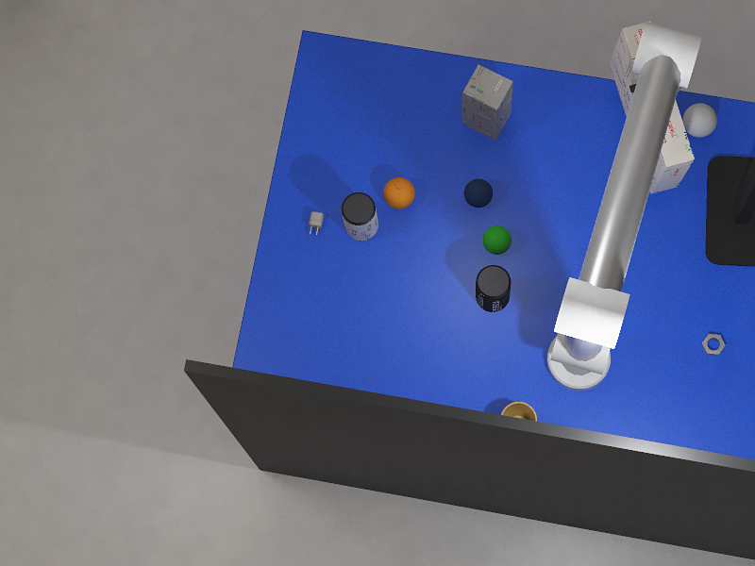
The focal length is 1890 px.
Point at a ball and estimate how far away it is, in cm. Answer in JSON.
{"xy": [699, 120], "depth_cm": 367.7}
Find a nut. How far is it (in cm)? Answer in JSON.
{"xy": [715, 339], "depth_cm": 362.5}
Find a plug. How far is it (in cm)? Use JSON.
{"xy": [315, 221], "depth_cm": 370.9}
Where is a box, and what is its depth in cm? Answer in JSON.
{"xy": [487, 102], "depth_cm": 357.5}
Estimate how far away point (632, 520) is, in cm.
402.4
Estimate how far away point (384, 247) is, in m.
3.713
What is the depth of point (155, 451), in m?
4.422
